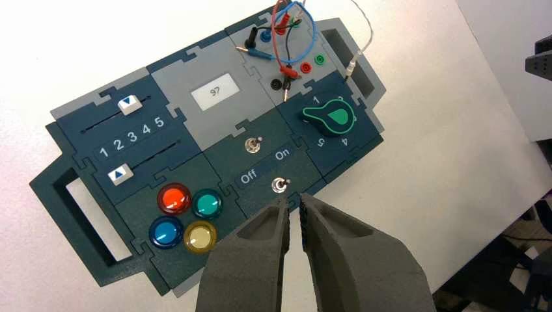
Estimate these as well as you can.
Operator: Does the green-rimmed knob seen at [332, 116] have a width larger than 80 millimeters?
Robot: No
